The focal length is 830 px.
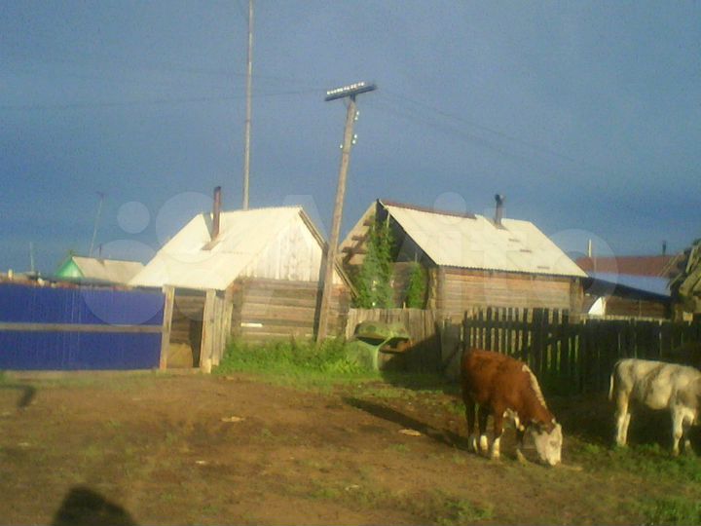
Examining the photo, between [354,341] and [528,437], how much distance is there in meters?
12.5

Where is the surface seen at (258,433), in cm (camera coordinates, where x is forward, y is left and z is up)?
(1230, 137, -254)

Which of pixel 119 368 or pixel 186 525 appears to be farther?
pixel 119 368

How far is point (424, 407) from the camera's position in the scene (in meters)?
16.0

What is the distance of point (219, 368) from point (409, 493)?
44.5 feet

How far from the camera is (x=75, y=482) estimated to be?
28.3 ft

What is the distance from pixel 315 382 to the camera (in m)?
20.1

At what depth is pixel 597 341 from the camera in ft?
53.8

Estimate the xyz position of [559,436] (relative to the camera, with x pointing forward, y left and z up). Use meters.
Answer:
(10.52, -2.66, -2.21)

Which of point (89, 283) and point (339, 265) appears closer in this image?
point (89, 283)

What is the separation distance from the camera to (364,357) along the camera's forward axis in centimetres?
2394

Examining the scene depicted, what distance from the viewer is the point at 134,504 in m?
7.86

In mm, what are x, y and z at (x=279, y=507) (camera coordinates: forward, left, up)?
(8000, 684, -2372)

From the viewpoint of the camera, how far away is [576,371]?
55.3 ft

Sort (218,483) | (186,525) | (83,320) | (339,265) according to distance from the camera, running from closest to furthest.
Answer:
(186,525)
(218,483)
(83,320)
(339,265)

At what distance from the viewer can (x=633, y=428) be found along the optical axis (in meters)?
12.9

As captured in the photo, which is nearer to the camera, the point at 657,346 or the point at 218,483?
the point at 218,483

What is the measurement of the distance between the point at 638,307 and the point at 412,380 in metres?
25.7

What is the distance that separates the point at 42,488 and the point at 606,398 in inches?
397

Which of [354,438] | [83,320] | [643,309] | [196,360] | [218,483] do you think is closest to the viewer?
[218,483]

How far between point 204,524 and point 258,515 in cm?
58

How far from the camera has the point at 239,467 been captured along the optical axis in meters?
9.85

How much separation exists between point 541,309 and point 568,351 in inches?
59.5
